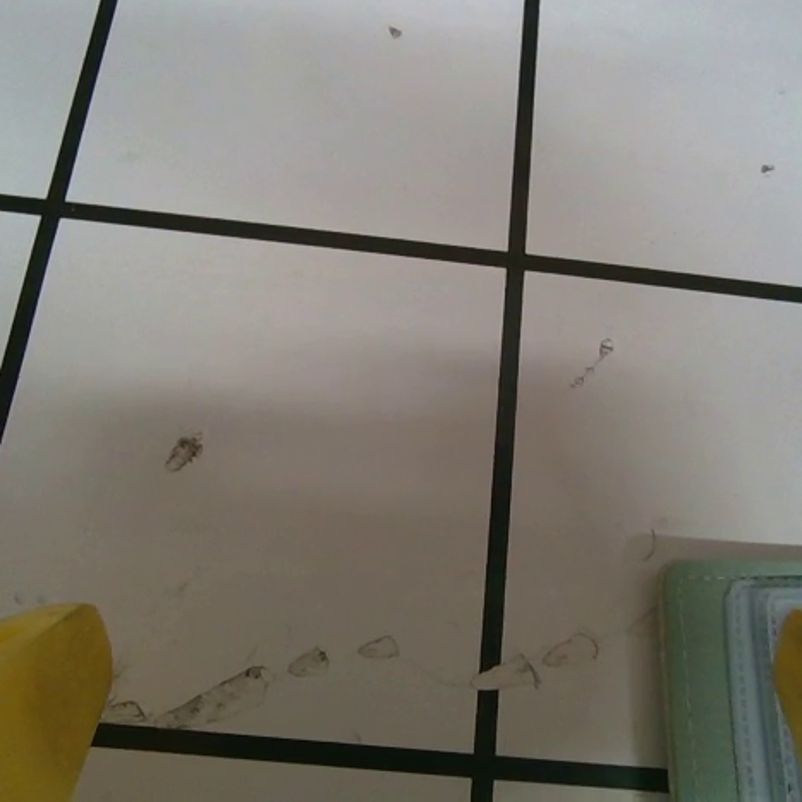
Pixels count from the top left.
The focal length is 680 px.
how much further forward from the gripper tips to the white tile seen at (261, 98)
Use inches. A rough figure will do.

About 4 in

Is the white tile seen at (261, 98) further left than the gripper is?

Yes

